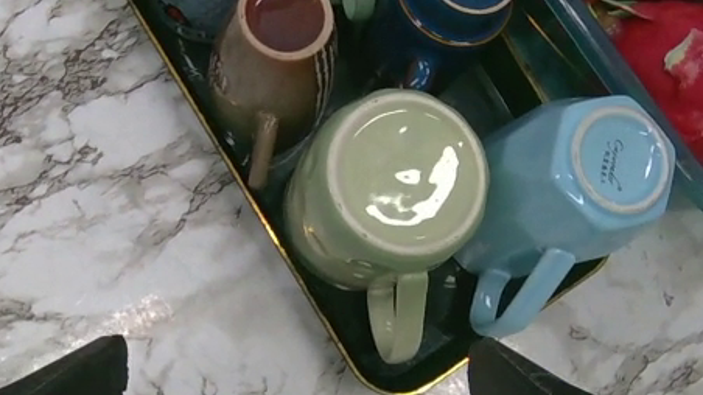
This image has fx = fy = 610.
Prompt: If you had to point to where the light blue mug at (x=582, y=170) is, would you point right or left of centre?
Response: Right

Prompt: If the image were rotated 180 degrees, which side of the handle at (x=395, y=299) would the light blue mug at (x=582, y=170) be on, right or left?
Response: Left

